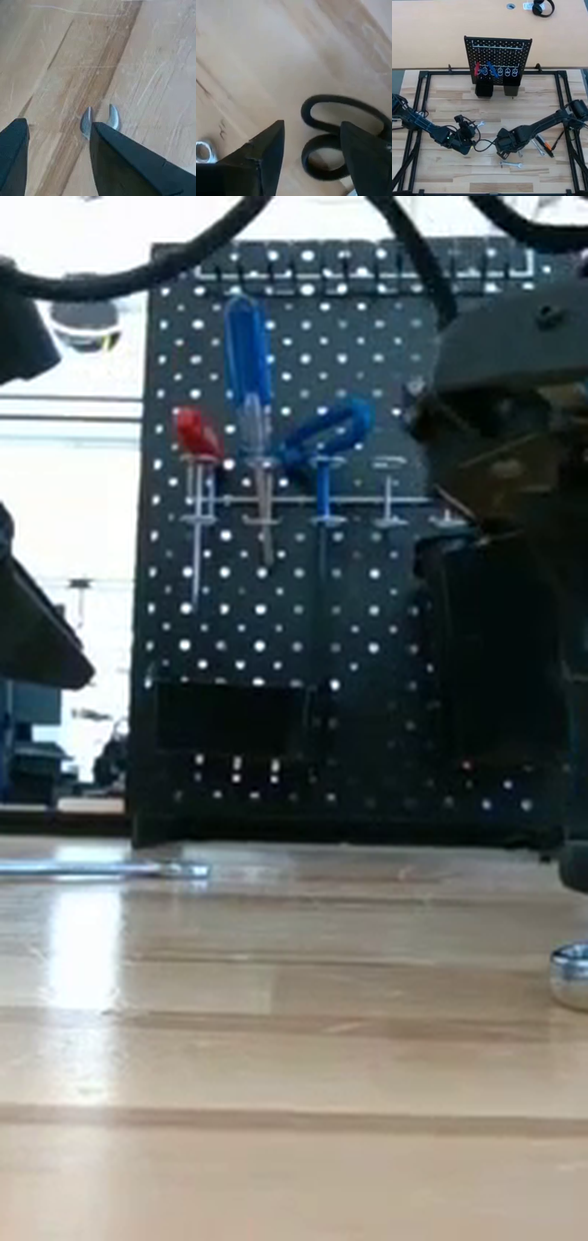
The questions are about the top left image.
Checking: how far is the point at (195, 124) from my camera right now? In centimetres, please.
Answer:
18.2 cm, roughly.
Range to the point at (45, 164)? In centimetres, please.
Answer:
Depth: 19.9 cm.
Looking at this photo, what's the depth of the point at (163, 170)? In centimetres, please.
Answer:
The depth is 7.4 cm.
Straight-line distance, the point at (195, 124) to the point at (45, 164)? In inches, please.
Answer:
Estimated: 3.7 in.
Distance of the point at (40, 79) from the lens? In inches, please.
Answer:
Around 9.4 in.
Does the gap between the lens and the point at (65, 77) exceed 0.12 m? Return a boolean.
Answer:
True
